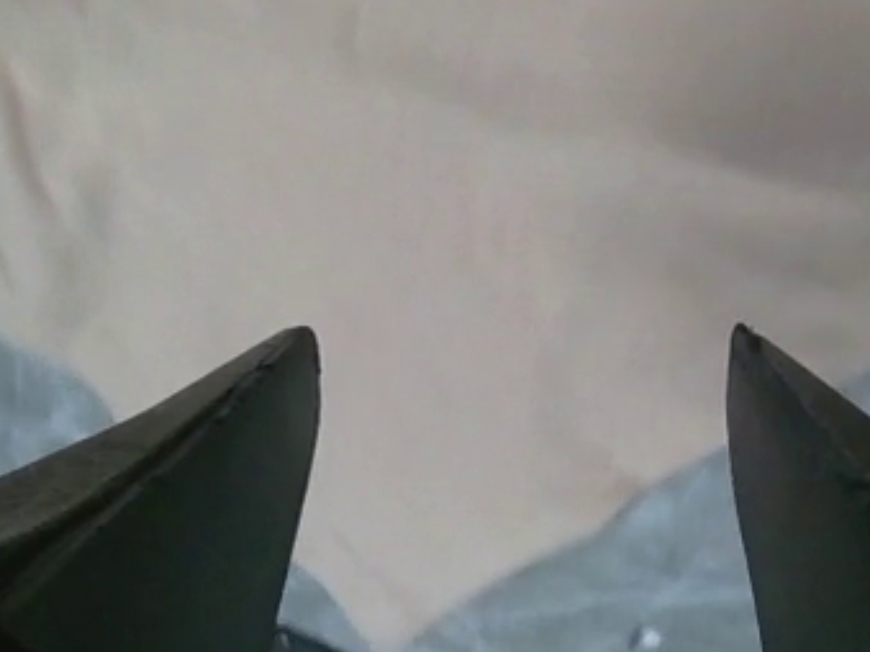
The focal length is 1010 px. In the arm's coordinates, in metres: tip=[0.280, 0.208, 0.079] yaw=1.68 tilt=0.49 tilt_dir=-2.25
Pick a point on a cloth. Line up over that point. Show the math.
Cloth: pixel (509, 3)
Spot straight below the gripper: (648, 161)
Offset right in the image ≈ -0.029 m
Offset up in the image ≈ 0.029 m
Image right, in the arm's axes = (cos(yaw), sin(yaw)) = (cos(1.68), sin(1.68)) = (-0.109, 0.994)
Image up, in the arm's axes = (-sin(yaw), cos(yaw)) = (-0.994, -0.109)
Move = offset right × image right + offset up × image up = -0.029 × (-0.109, 0.994) + 0.029 × (-0.994, -0.109) = (-0.026, -0.032) m
Target = tip + move = (0.280, 0.208) + (-0.026, -0.032) = (0.254, 0.176) m
Distance to move = √((-0.026)² + (-0.032)²) = 0.041 m
Lined up to begin with (within 0.02 m)? 0.041 ≥ 0.02, so no
